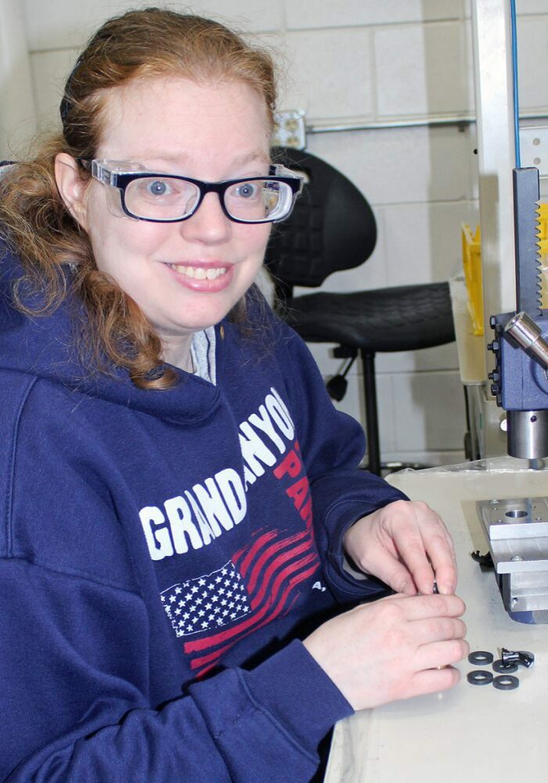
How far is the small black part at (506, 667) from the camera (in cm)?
74.2
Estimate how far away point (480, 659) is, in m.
0.76
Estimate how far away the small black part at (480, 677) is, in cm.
73.2
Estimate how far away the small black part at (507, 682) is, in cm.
72.0
